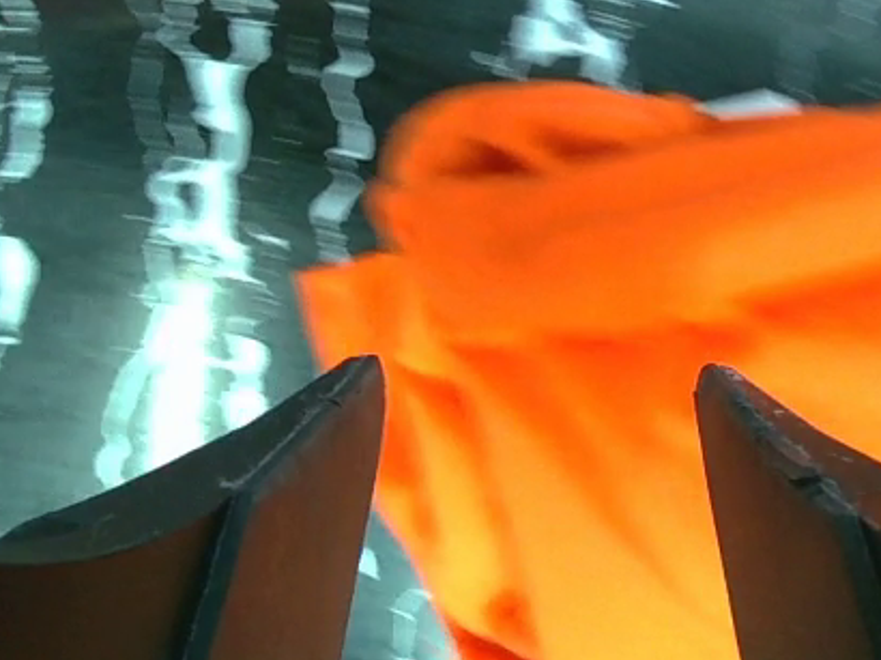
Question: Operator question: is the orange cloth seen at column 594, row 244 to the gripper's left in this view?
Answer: no

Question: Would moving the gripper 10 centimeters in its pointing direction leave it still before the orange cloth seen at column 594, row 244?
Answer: no

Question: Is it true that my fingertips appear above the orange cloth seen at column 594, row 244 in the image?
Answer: no

